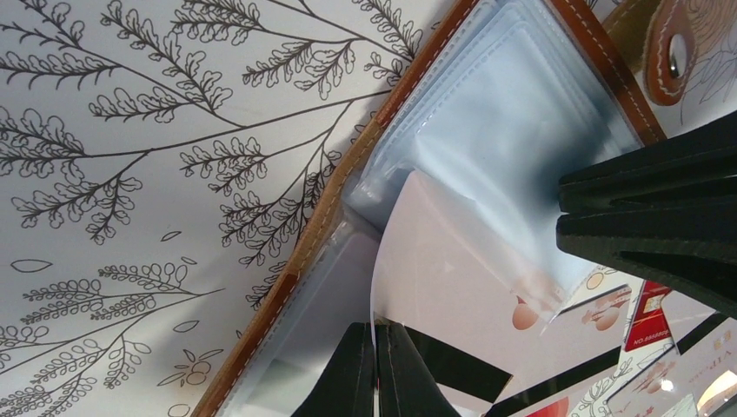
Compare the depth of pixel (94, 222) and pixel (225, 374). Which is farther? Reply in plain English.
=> Comparing how far pixel (94, 222) and pixel (225, 374) are from the camera, the farther is pixel (225, 374).
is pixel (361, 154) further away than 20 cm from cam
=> No.
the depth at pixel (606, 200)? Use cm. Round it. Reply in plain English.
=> Measured from the camera, pixel (606, 200) is 11 cm away.
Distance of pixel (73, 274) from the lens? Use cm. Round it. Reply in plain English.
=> Pixel (73, 274) lies at roughly 9 cm from the camera.
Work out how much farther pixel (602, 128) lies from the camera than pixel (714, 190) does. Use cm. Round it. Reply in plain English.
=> Seen from the camera, pixel (602, 128) lies further off than pixel (714, 190) by about 2 cm.
